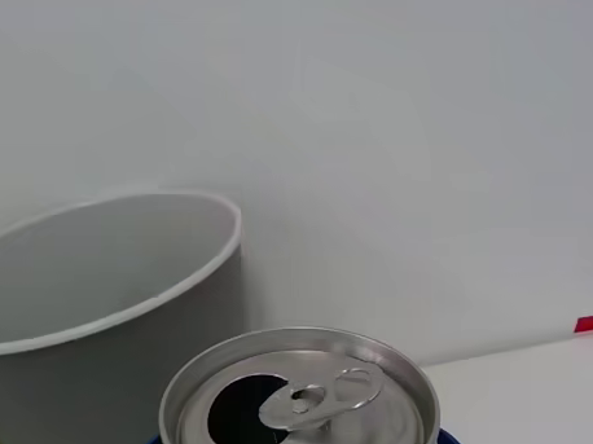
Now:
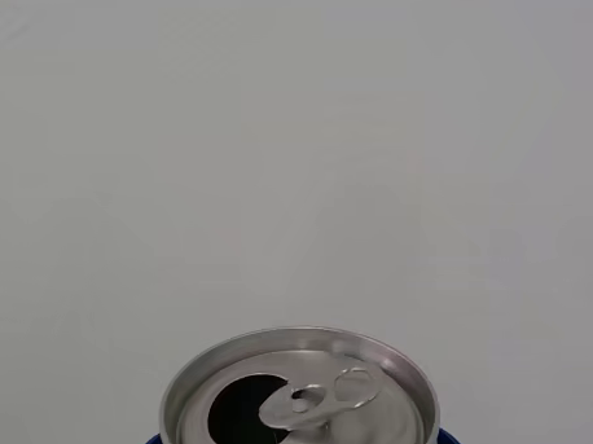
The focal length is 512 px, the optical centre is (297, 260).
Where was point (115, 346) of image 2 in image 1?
out of view
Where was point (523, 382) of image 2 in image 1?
[184, 24]
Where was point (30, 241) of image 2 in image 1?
out of view
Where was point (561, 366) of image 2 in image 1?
[201, 9]
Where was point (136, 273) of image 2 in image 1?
out of view
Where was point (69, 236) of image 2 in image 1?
out of view
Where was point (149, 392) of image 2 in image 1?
out of view
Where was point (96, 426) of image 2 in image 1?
out of view
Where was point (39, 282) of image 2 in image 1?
out of view
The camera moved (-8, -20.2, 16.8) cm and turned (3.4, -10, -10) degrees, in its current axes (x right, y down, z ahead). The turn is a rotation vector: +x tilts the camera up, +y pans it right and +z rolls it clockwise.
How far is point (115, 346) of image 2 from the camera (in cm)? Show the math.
Same point in image 1: out of view, so can't triangulate
Depth ≈ 22.7 cm
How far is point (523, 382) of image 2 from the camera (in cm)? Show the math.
Same point in image 1: (184, 24)
Lens distortion: small
With the camera's turn undone = (184, 24) rotated by (-3.4, 10, 10) degrees = (314, 56)
Disparity in y = 56 - 382 = -326 px
Pixels from centre = 56 - 260 = -204 px
Depth = (focal length × move down - pixels from centre × move ahead) / disparity = (512 × (-20.2) - (-204) × 16.8) / (-326) = (-10342.4 - (-3427.2)) / (-326) = -6915.2 / (-326) = 21.2 cm
